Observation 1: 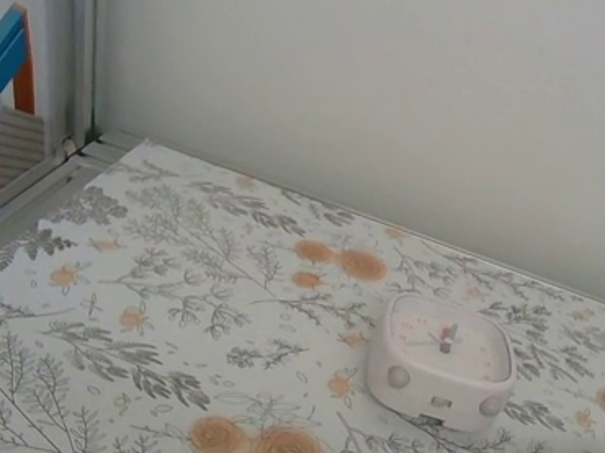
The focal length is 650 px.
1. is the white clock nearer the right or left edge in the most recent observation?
Right
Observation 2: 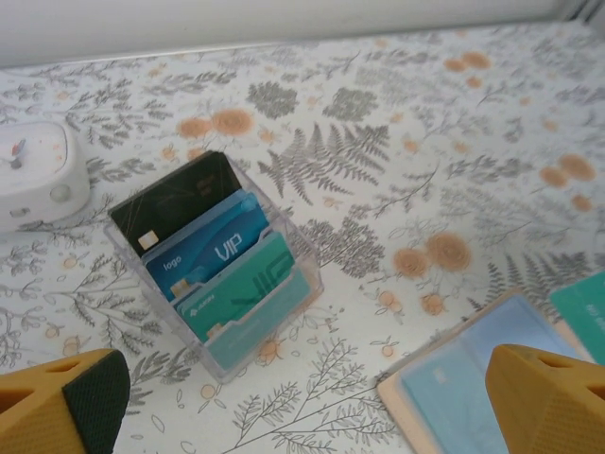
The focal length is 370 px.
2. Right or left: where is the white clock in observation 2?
Left
